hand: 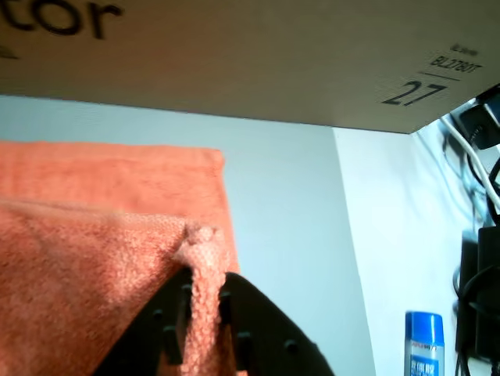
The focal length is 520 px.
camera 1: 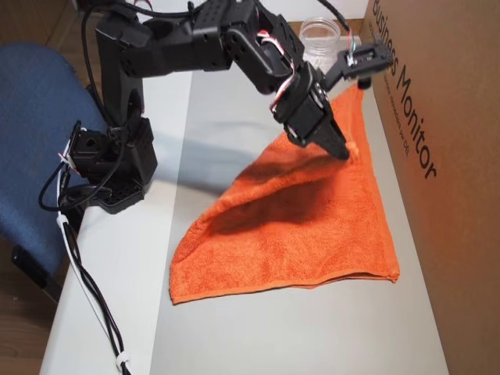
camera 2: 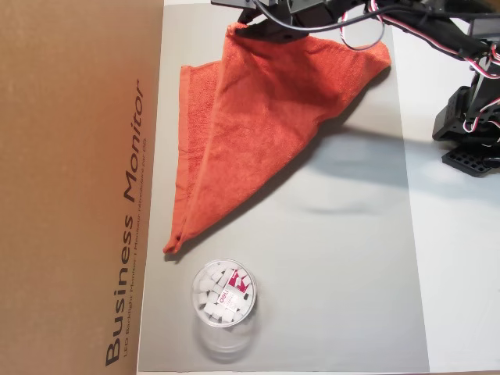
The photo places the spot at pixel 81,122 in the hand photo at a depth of 16.3cm.
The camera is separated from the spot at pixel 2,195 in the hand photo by 14.0cm.
